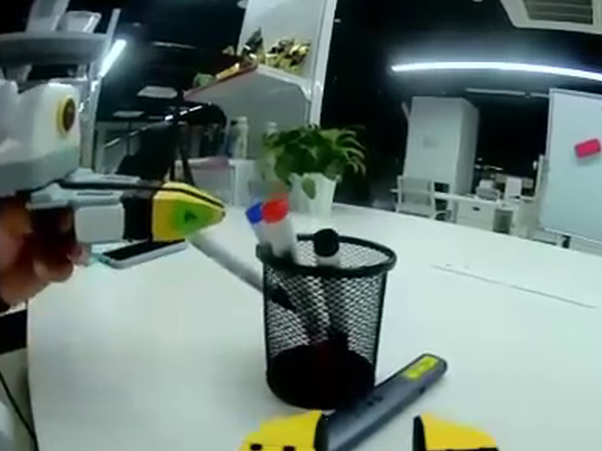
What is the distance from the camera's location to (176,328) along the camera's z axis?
28.7 centimetres

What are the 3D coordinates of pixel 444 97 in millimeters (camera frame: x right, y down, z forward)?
(2470, -2419, 5238)

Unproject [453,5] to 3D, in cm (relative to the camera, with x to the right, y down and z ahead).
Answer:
(131.1, -222.1, 241.6)

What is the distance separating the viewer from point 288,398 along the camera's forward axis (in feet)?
0.630

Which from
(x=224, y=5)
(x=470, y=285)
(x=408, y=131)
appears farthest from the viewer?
(x=408, y=131)

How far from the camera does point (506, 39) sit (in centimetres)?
269.7

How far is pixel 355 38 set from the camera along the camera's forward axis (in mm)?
3693

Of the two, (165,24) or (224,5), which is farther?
(165,24)

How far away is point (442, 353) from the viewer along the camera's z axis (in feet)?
0.822

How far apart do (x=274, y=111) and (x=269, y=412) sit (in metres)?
1.467

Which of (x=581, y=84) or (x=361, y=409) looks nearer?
(x=361, y=409)

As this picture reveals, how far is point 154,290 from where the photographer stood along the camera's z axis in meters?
0.378

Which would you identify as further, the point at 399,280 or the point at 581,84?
the point at 581,84

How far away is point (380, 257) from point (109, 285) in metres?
0.362

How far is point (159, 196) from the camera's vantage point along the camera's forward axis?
184 mm

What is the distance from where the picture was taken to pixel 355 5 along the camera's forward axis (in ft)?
9.489

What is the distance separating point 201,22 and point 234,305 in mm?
4191

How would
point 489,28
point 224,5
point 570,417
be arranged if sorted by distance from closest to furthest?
point 570,417
point 489,28
point 224,5

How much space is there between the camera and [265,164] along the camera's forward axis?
3.893 ft

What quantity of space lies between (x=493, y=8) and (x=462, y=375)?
3.399 meters

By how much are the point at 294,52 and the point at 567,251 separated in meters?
1.303

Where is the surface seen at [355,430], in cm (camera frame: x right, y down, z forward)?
(2.5, 11.1, 15.1)

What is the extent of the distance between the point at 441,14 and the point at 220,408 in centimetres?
368.2
